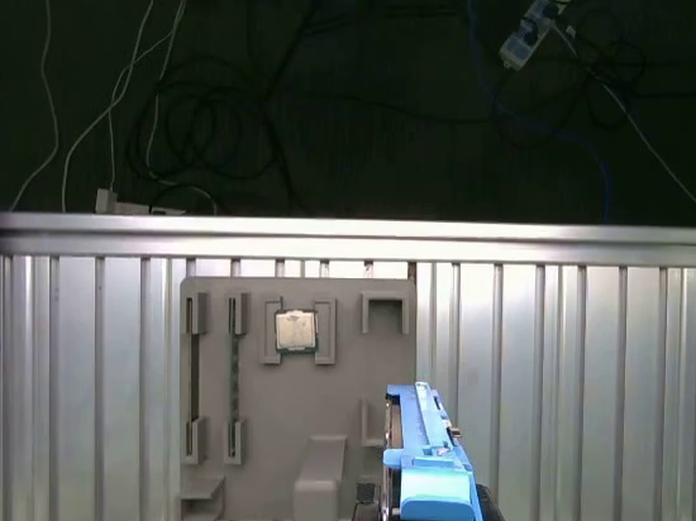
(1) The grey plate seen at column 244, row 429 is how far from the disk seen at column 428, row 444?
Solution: About 32.4 cm.
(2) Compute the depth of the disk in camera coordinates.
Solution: About 15.3 cm.
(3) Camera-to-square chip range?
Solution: About 43.4 cm.
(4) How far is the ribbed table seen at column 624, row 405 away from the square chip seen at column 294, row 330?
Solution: About 31.7 cm.
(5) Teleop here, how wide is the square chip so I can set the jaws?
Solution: About 3.4 cm.
